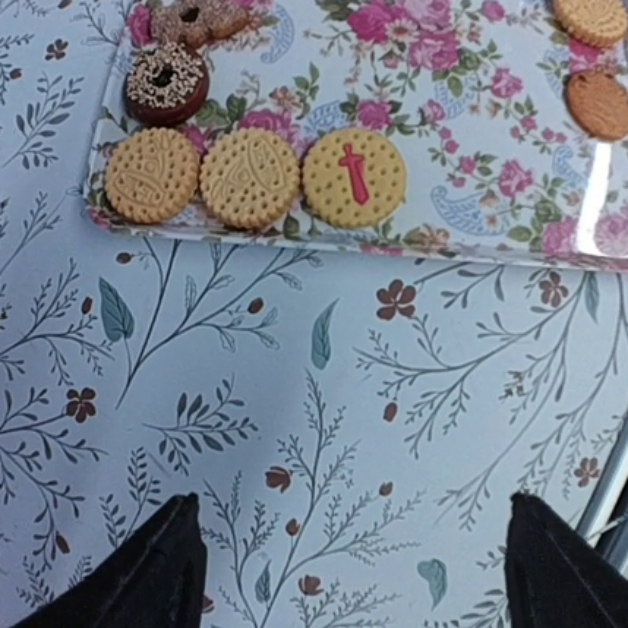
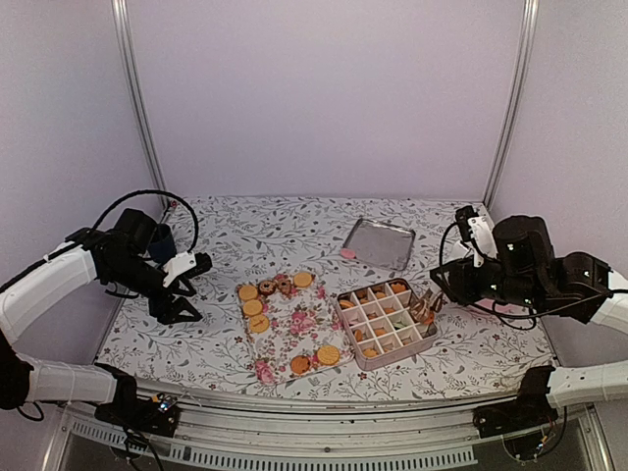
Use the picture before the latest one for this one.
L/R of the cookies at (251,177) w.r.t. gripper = left
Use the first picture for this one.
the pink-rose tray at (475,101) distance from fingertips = 21.0 cm
